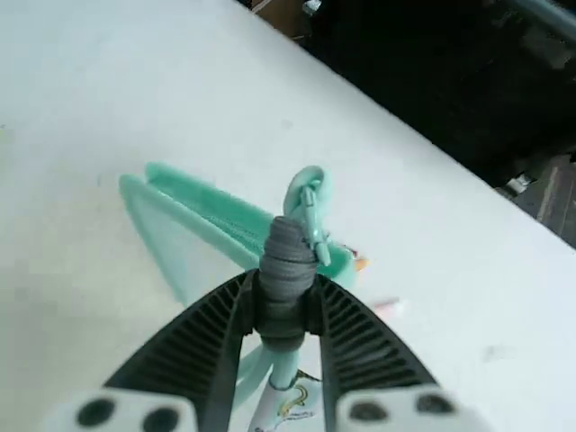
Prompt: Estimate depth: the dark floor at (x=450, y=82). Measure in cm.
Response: That's 62.6 cm.

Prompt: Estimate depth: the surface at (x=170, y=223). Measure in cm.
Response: That's 38.5 cm.

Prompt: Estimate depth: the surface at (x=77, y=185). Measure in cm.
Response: That's 37.2 cm.

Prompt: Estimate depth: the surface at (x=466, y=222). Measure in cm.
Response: That's 49.0 cm.

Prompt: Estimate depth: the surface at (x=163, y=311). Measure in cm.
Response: That's 34.8 cm.

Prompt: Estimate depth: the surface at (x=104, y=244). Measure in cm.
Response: That's 35.7 cm.

